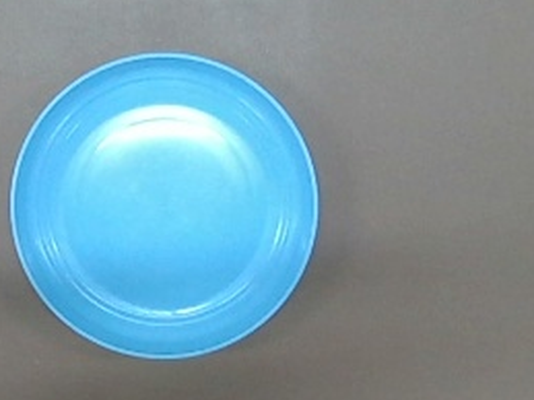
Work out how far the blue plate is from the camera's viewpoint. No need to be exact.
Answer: Close to 54 centimetres.
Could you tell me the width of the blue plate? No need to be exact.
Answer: Somewhere near 20 centimetres.
